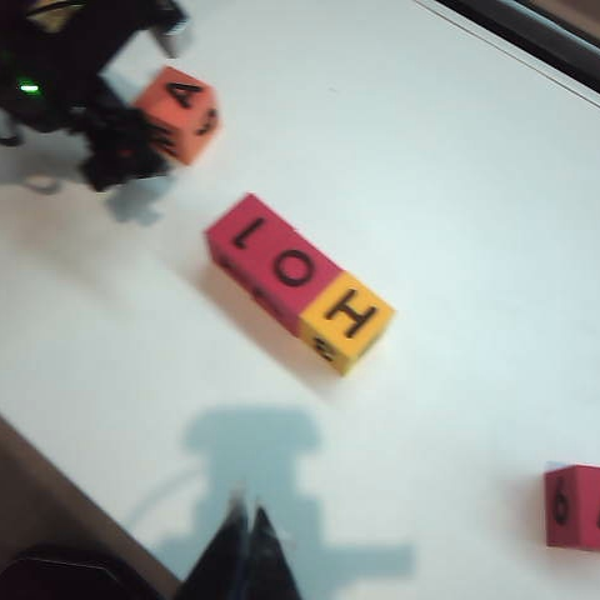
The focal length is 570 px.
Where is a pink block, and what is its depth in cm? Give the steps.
Pixel: (255, 246)
Edge pixels: (222, 216), (312, 298)
Size in the image = sqrt((312 - 222)^2 + (298 - 216)^2) = 122 px
True size: about 9.1 cm
Depth = focal length * true size / size in the image = 570 * 9.1 / 122 = 42.5 cm
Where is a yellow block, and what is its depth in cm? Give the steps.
Pixel: (348, 315)
Edge pixels: (316, 297), (370, 344)
Size in the image = sqrt((370 - 316)^2 + (344 - 297)^2) = 72 px
True size: about 4.9 cm
Depth = focal length * true size / size in the image = 570 * 4.9 / 72 = 38.8 cm
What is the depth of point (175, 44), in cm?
38.3
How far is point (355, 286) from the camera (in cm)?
39.7
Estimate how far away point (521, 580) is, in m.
0.39
